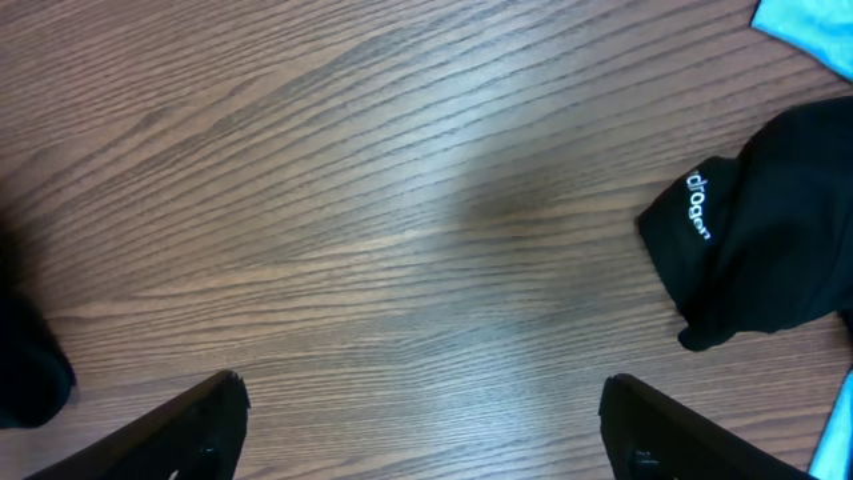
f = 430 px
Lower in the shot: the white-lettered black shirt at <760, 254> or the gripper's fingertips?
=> the gripper's fingertips
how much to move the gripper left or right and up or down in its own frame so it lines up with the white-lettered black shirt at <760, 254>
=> right by 175 mm / down by 29 mm
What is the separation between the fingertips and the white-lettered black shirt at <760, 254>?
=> 219 mm
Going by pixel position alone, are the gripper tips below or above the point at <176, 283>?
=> below
